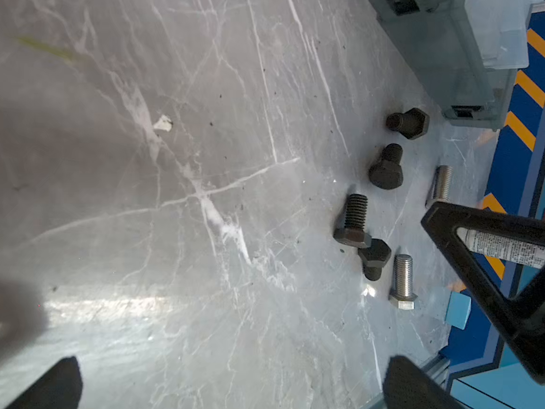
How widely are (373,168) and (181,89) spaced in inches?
7.08

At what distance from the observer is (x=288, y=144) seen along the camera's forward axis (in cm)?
17.7

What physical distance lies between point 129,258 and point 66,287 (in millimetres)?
23

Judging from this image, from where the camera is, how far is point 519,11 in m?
0.281

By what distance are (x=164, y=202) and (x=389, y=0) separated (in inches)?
6.95

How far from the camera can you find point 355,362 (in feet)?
1.052

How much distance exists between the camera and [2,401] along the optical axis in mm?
93

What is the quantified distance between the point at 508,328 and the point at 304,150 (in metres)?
0.124

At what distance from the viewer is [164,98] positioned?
0.115 meters

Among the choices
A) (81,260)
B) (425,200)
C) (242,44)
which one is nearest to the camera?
(81,260)

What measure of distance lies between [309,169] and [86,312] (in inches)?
5.45

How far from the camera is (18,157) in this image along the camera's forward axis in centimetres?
8.4

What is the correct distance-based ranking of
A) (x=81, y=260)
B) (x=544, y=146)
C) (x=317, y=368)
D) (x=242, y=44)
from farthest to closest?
(x=544, y=146)
(x=317, y=368)
(x=242, y=44)
(x=81, y=260)

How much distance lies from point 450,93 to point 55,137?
325mm

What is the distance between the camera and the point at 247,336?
0.184 metres

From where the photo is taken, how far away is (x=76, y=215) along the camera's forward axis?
0.099m

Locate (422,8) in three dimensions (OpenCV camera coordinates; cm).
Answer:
(8.6, -10.7, 19.4)

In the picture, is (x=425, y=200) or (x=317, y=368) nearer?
(x=317, y=368)

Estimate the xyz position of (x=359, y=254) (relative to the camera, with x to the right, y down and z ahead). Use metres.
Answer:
(0.071, 0.039, 0.280)

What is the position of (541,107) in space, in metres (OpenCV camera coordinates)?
(0.530, -0.182, 0.700)

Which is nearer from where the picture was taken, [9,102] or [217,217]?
[9,102]

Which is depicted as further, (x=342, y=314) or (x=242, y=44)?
(x=342, y=314)

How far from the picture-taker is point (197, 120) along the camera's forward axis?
0.422 feet
